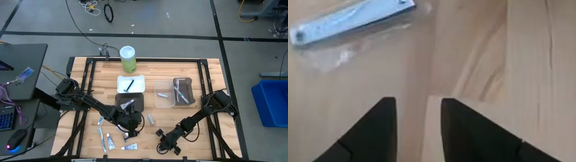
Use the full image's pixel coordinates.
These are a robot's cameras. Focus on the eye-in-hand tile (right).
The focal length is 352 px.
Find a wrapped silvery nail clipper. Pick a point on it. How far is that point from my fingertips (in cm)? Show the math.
Where the fingertips would meet: pixel (421, 117), depth ≈ 11.0 cm
Wrapped silvery nail clipper: pixel (353, 17), depth ≈ 21.9 cm
Forward = object depth - fingertip depth = 21.9 - 11.0 = 10.9 cm
Right of the fingertips ≈ -3.2 cm
Down from the fingertips ≈ -4.2 cm
Straight-line distance = √(forward² + right² + down²) = √(10.9² + (-3.2)² + (-4.2)²) = 12.1 cm
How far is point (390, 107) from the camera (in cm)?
9.9
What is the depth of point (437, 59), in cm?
22.3
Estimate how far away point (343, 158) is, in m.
0.07
